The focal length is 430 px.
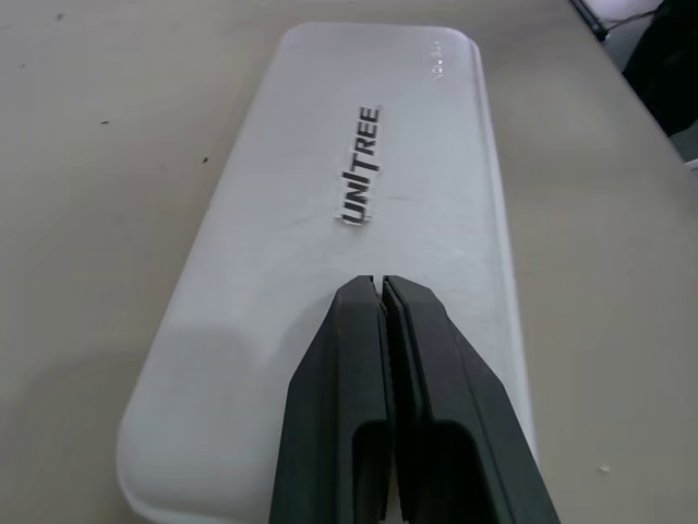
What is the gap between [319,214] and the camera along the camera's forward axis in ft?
0.373

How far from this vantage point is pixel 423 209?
114 millimetres

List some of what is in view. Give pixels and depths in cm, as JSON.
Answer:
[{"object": "pencil case", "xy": [360, 218], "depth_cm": 11.2}]

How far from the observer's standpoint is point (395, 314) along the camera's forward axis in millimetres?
77

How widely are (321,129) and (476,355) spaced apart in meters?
0.089

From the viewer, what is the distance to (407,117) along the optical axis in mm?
134

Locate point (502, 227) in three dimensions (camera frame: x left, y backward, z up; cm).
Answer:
(-4.0, -11.3, 1.0)

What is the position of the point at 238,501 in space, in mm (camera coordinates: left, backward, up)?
(20, -77, -43)

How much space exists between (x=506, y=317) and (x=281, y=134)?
0.085 meters

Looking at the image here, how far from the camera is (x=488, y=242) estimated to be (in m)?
0.110

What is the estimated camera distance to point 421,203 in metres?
0.115

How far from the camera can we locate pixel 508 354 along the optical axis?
9.2cm

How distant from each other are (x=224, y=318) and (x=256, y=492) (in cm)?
3.8

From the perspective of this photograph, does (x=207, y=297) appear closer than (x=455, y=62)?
Yes

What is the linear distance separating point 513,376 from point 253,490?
5.6 centimetres

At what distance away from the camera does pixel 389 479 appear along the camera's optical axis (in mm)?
67
